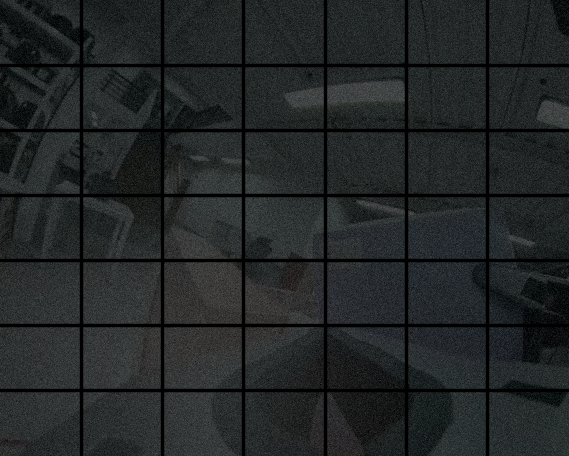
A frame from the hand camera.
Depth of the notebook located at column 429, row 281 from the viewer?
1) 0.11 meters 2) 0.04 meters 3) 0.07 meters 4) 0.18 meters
4)
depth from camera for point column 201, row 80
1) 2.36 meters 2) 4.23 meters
1)
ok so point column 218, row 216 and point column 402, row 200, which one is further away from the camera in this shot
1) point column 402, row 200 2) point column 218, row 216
2)
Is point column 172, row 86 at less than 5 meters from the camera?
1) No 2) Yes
1)
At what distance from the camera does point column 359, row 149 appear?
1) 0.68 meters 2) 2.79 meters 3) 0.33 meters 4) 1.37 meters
2)
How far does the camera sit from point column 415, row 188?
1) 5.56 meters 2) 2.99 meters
2)
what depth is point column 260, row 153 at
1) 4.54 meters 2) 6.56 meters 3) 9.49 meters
1)
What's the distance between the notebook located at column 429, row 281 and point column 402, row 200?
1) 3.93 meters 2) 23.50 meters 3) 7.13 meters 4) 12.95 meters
1)
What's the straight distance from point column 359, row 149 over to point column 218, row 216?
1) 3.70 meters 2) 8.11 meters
1)
